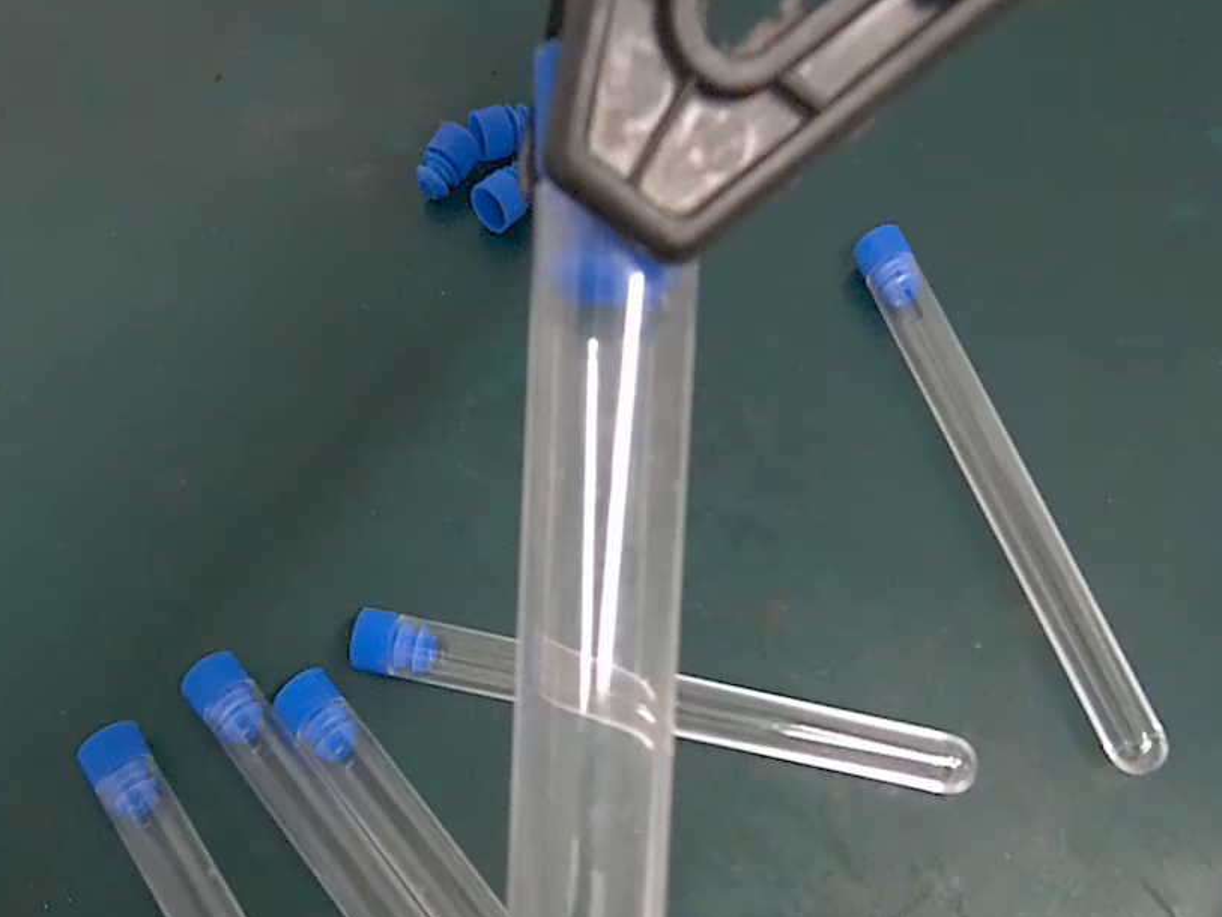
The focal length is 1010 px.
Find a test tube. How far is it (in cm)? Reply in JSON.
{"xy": [1022, 522], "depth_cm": 27.5}
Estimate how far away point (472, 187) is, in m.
0.32
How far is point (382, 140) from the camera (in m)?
0.33
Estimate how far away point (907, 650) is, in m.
0.26
